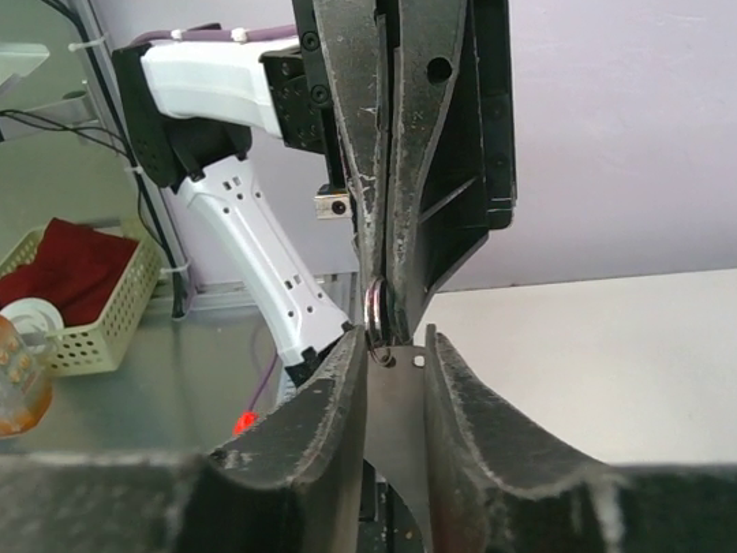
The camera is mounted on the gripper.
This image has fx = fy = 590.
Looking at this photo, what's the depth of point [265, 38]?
414 millimeters
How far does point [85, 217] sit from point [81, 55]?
360 millimeters
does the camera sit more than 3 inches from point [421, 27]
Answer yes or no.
yes
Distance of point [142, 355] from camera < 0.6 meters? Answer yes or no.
no
